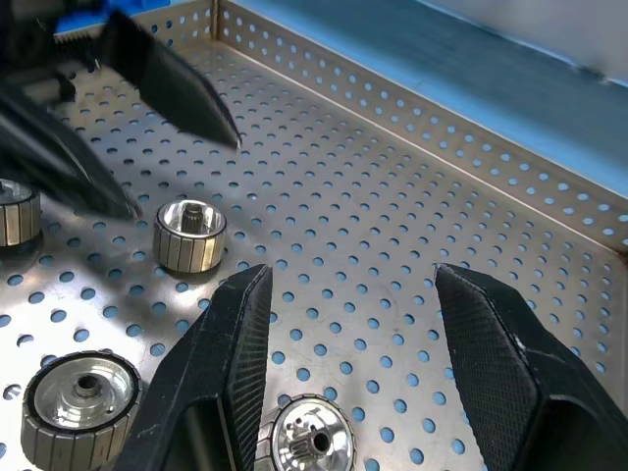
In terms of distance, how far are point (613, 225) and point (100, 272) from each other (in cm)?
34.8

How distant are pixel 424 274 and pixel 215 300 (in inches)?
7.37

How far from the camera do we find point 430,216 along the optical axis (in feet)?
0.905

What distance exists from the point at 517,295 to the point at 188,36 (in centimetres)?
37.2

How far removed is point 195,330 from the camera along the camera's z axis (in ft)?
0.231

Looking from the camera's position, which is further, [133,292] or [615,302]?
[615,302]

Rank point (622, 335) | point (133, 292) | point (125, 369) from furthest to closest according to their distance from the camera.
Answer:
point (622, 335), point (133, 292), point (125, 369)

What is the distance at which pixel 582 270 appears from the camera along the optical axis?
0.270 m

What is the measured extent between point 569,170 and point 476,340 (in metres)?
0.270

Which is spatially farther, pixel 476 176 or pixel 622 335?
pixel 476 176

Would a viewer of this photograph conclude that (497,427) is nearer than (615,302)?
Yes

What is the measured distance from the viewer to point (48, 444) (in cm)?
12.1

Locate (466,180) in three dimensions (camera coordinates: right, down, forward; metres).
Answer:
(0.129, -0.046, 0.314)

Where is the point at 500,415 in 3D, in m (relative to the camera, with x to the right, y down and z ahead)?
(0.034, 0.032, 0.068)

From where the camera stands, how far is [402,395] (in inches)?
7.43

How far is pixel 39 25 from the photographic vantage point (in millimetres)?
137

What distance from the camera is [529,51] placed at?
0.525 m

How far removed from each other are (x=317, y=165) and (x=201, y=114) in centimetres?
13.1

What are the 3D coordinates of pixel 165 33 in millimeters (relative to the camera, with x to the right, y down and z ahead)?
(-124, -174, 329)

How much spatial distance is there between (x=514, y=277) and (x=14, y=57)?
0.935 feet

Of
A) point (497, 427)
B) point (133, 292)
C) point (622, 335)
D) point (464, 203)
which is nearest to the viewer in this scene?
point (497, 427)

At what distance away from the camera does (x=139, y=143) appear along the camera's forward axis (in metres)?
0.262

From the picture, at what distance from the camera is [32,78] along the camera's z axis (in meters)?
0.145
